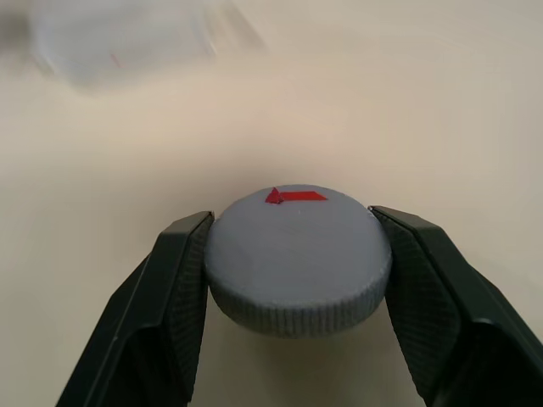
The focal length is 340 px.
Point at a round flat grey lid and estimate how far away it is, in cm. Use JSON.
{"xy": [296, 254], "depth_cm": 7.7}
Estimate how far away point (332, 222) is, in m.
0.086
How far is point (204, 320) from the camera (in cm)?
7.9
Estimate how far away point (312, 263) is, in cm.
7.5
